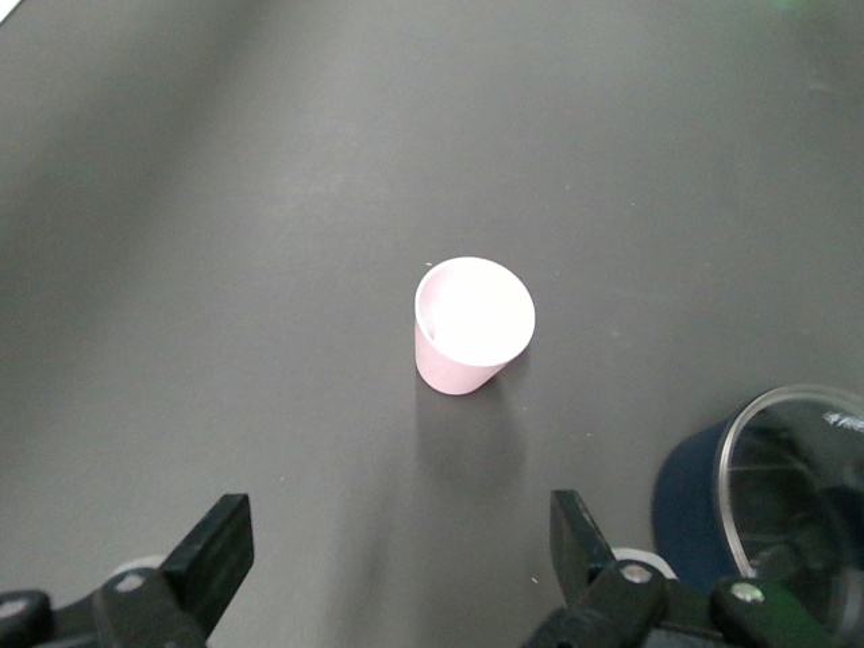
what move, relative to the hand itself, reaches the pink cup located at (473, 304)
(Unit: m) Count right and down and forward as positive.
+0.035, -0.062, +0.204
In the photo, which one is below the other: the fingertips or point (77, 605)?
point (77, 605)
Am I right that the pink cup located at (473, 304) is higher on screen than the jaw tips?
yes
